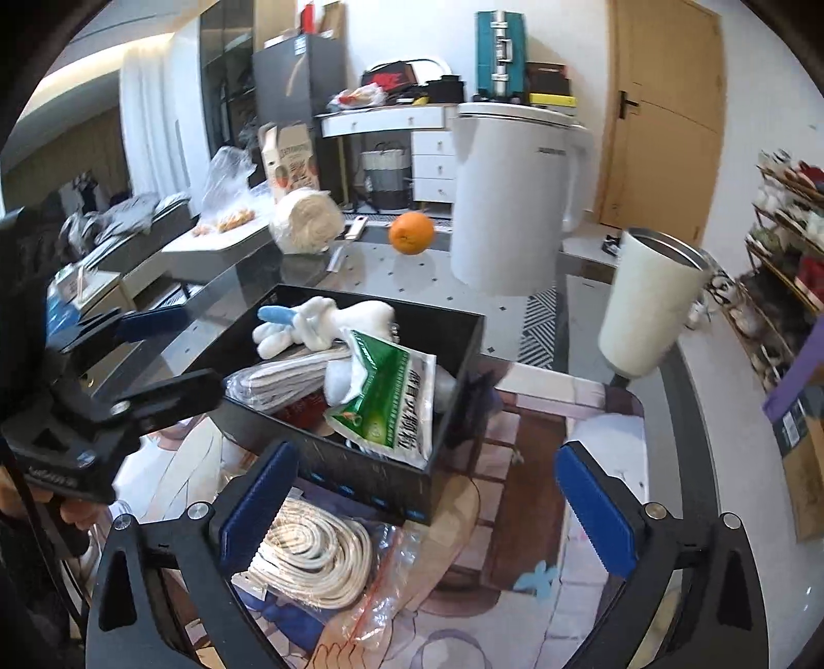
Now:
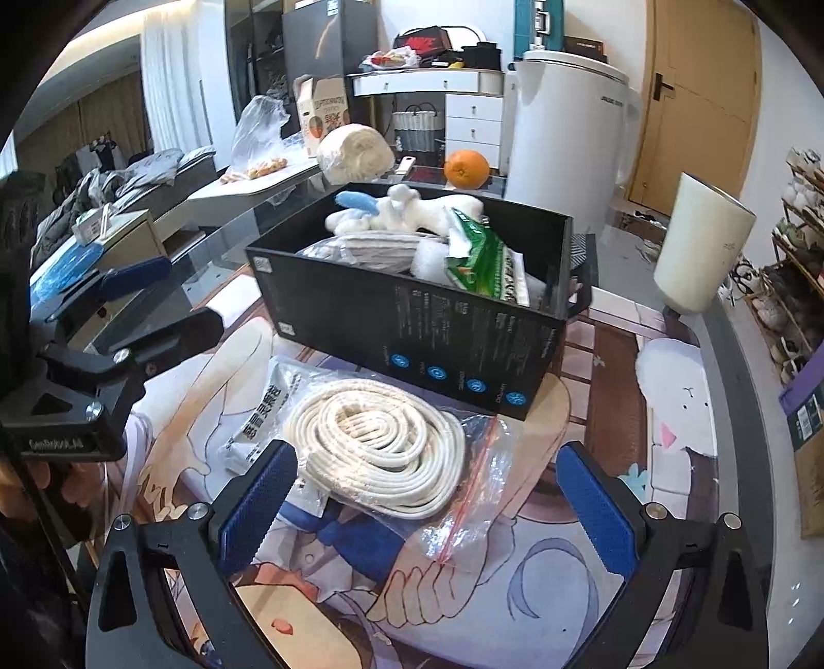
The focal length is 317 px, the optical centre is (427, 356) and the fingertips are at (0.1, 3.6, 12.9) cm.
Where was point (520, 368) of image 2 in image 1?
[408, 498]
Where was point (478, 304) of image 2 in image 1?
[354, 455]
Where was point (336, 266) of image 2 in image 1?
[245, 407]
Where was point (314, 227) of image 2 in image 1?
[244, 340]
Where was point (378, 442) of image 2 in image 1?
[298, 549]
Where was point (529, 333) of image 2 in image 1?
[401, 478]
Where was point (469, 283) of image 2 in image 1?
[355, 426]
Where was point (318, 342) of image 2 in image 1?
[257, 449]
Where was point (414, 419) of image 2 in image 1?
[326, 531]
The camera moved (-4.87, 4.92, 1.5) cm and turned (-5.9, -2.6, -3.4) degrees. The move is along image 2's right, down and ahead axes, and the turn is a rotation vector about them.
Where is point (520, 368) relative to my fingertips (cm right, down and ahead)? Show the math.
In image 1: (408, 498)
Lens distortion: small
With the camera's turn undone = (408, 498) rotated by (5.9, 2.6, 3.4) degrees = (416, 459)
Shift in x = 416 − 520 = -104 px
Pixels from centre = 416 − 427 = -11 px
Depth = (focal length × move right − pixels from centre × move ahead) / shift = (317 × (-4.87) − (-11) × 1.5) / (-104) = (-1543.79 − (-16.5)) / (-104) = -1527.29 / (-104) = 14.7 cm
Right of the camera = (x − centre x) × depth / focal length = (520 − 427) × 14.7 / 317 = 4.3 cm
Down from the camera = (y − centre y) × depth / focal length = (368 − 356) × 14.7 / 317 = 0.6 cm
Offset = (right, down, depth) − fingertips = (4.3, 0.6, 14.7) − (0.1, 3.6, 12.9) = (4.2, -3.0, 1.8) cm
Between the fingers? no
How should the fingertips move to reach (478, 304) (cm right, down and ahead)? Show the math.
In image 1: (354, 455)
Lens distortion: small
With the camera's turn undone = (354, 455) rotated by (5.9, 2.6, 3.4) degrees = (366, 416)
Shift in x = 366 − 478 = -112 px
Pixels from centre = 366 − 427 = -61 px
Depth = (focal length × move right − pixels from centre × move ahead) / shift = (317 × (-4.87) − (-61) × 1.5) / (-112) = (-1543.79 − (-91.5)) / (-112) = -1452.29 / (-112) = 13.0 cm
Right of the camera = (x − centre x) × depth / focal length = (478 − 427) × 13.0 / 317 = 2.1 cm
Down from the camera = (y − centre y) × depth / focal length = (304 − 356) × 13.0 / 317 = -2.1 cm
Offset = (right, down, depth) − fingertips = (2.1, -2.1, 13.0) − (0.1, 3.6, 12.9) = (2.0, -5.7, 0.1) cm
Between the fingers? no
